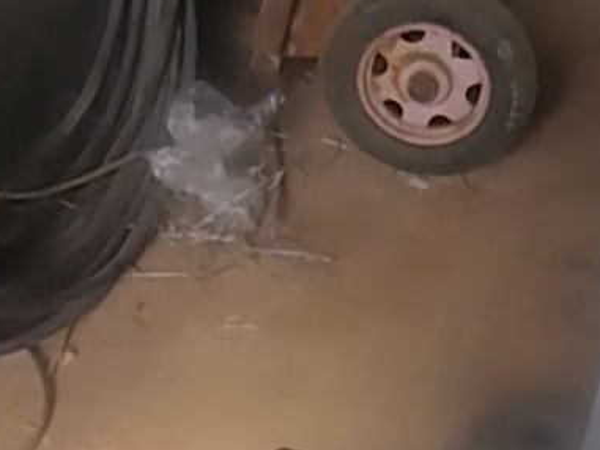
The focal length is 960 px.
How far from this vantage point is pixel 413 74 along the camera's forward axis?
4.882ft

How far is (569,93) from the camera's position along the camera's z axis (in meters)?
1.724

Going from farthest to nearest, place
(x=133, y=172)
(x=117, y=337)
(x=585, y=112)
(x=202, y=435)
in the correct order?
1. (x=585, y=112)
2. (x=133, y=172)
3. (x=117, y=337)
4. (x=202, y=435)

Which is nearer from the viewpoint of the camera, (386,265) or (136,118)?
(386,265)

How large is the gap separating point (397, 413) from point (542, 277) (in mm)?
330

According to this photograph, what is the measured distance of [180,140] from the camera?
145.4 cm

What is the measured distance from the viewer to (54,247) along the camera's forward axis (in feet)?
4.278

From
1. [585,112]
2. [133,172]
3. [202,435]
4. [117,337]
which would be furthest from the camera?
[585,112]

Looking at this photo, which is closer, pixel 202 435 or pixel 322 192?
pixel 202 435

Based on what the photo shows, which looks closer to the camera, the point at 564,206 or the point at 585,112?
the point at 564,206

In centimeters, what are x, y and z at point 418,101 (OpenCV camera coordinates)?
(18.3, -19.2, 151.2)

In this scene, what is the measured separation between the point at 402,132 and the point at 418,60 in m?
0.133

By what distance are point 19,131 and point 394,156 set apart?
2.003ft

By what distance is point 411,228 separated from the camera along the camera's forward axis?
145.6cm

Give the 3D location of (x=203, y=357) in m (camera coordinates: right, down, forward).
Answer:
(-0.125, 0.174, 1.246)

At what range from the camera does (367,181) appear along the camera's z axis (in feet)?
5.144

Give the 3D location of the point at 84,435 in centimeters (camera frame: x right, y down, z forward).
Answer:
(-26.1, 25.4, 114.5)

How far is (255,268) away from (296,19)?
0.432 m

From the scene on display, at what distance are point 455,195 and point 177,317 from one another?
19.75 inches

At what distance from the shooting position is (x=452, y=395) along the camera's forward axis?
47.14 inches

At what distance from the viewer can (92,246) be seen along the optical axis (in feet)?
4.398

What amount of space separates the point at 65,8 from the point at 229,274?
1.805 feet

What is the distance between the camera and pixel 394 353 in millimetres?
1250
